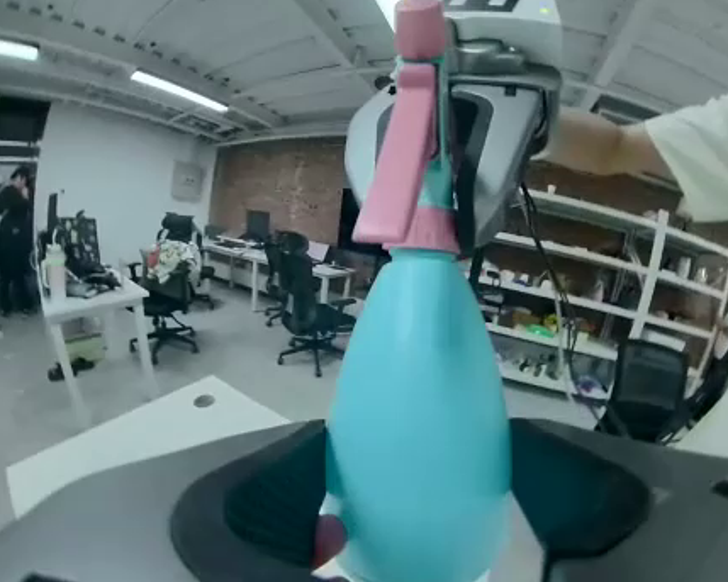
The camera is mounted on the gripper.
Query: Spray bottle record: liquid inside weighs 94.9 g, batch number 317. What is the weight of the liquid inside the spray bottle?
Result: 94.9 g
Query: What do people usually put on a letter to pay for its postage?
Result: A stamp
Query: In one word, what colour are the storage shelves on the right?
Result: White
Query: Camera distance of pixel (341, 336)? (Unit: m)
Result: 3.11 m
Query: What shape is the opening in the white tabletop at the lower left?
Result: Round
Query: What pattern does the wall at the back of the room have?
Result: Brick pattern
